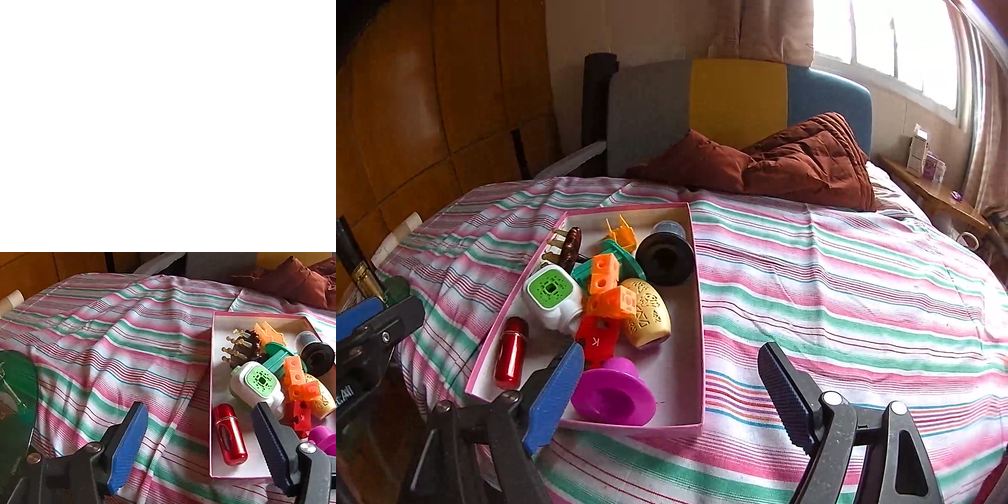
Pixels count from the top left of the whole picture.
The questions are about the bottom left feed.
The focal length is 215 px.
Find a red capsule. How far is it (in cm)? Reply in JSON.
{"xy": [229, 434], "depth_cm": 20.6}
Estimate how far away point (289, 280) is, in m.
0.468
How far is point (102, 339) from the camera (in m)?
0.364
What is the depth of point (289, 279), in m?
0.467
